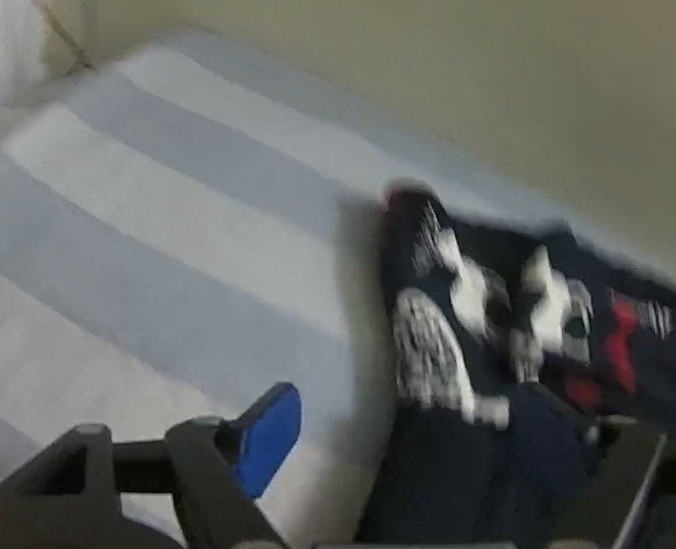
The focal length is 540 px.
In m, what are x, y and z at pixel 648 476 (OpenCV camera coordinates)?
(0.049, 0.033, 0.072)

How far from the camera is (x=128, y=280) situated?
0.239 meters

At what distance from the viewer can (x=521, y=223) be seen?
376 millimetres

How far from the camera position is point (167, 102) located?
0.331m

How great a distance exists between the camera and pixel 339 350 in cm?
25.7

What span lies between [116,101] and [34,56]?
228 mm

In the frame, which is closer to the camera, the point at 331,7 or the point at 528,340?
the point at 528,340

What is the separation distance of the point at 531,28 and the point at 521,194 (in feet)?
0.432

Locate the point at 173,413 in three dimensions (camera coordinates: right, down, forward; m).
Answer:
(-0.068, 0.056, 0.208)

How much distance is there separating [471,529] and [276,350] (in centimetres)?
11.6

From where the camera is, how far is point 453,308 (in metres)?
0.278

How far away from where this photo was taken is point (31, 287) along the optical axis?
0.218 m

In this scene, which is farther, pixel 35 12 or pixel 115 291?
pixel 35 12

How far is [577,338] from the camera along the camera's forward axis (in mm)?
283

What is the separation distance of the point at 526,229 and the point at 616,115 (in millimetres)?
119

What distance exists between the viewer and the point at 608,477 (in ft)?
0.239

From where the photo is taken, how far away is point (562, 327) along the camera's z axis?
0.284 meters

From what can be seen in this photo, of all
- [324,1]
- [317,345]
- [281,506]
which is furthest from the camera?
[324,1]

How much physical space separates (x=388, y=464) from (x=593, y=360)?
135 mm

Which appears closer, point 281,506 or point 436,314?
point 281,506

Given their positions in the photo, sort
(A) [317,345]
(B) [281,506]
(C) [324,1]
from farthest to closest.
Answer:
(C) [324,1], (A) [317,345], (B) [281,506]

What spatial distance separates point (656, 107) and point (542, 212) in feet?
0.417

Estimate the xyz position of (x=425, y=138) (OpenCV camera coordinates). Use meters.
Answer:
(0.066, -0.105, 0.403)
